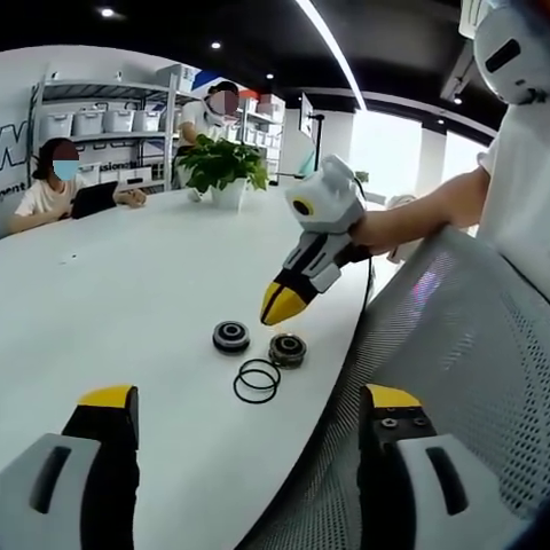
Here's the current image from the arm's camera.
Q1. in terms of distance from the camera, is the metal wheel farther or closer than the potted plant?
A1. Closer.

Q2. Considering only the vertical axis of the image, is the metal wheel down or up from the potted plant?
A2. Down.

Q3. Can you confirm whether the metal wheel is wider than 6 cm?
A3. No.

